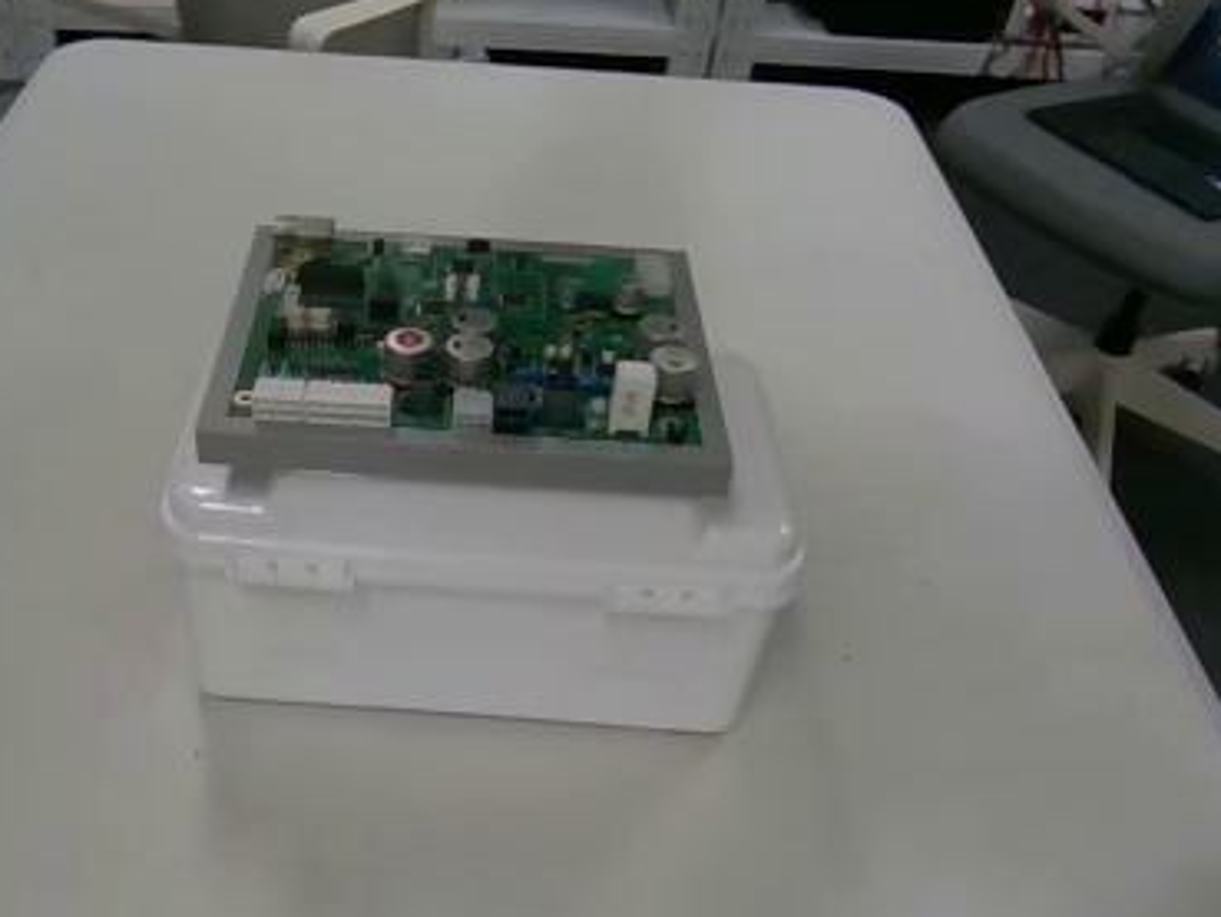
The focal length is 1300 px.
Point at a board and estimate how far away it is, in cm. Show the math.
Pixel: (319, 342)
Edges: (225, 340), (710, 370)
Size in pixels = sqrt((710 - 225)**2 + (370 - 340)**2) = 486 px
Physical size ~ 19.2 cm
Distance from the camera = focal length * physical size / size in pixels = 1300 * 19.2 / 486 = 51.4 cm
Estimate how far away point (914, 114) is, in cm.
269.0
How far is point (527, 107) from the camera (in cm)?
105.7
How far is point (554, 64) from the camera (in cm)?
270.3
